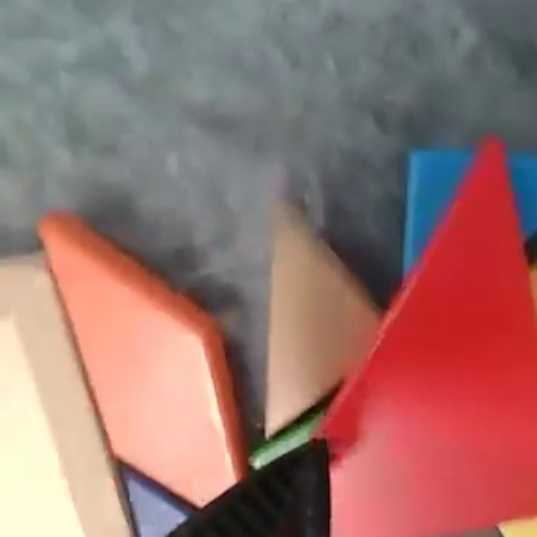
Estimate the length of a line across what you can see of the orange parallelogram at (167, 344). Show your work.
Real span: about 2.9 cm
Opposite edges: (86, 372), (219, 327)
Span in the image = sqrt((219 - 86)^2 + (372 - 327)^2) = 140 px
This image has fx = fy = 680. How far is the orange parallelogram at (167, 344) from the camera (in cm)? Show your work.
Distance from the camera = focal length * real span / span in the image = 680 * 2.9 / 140 = 14.1 cm
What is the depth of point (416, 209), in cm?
11.6
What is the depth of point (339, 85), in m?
0.119
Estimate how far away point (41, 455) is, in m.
0.149
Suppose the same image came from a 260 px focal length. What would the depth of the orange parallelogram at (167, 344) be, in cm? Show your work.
Distance from the camera = focal length * real span / span in the image = 260 * 2.9 / 140 = 5.4 cm
